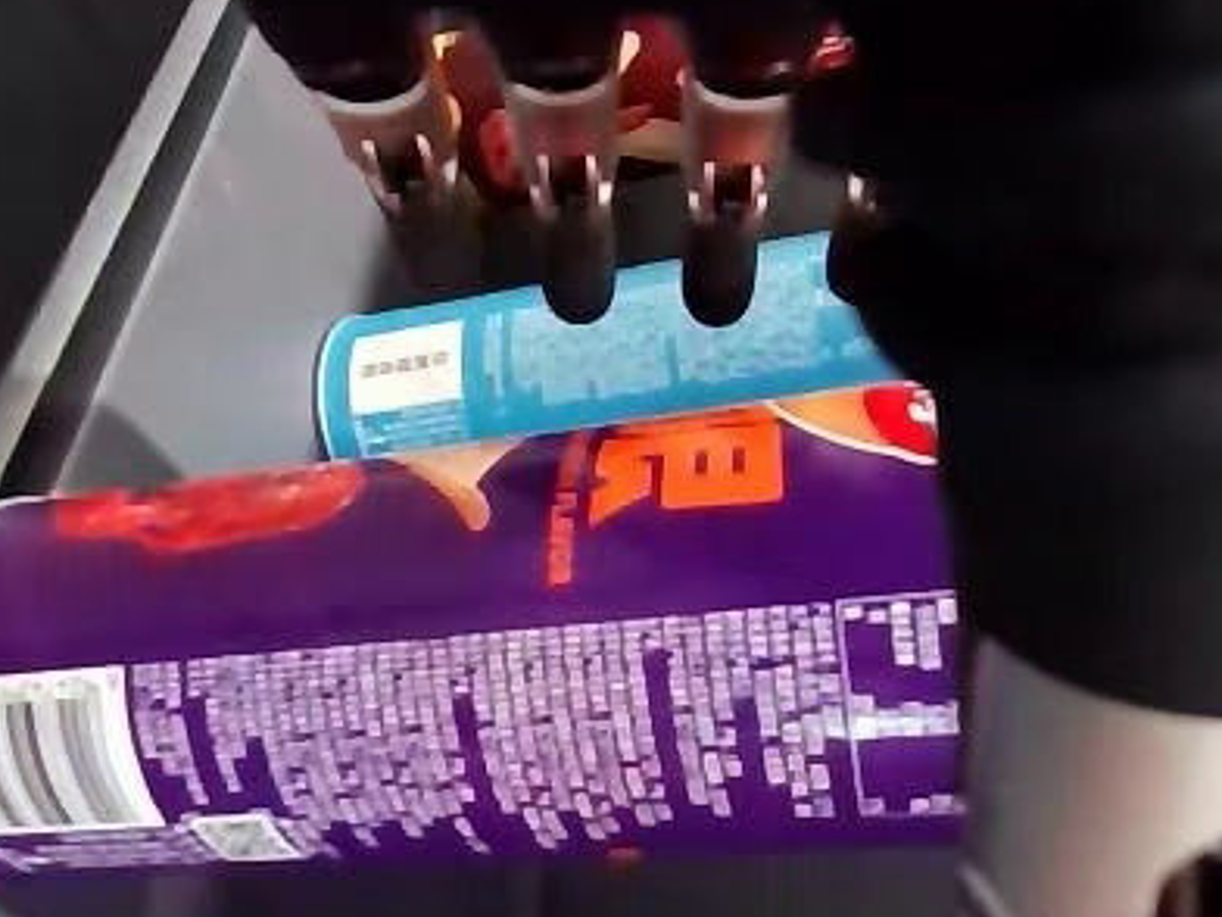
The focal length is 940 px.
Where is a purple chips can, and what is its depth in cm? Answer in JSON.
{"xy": [643, 637], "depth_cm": 11.0}
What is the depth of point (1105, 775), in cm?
6.4
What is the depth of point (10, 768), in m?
0.126
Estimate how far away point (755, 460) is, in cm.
11.5
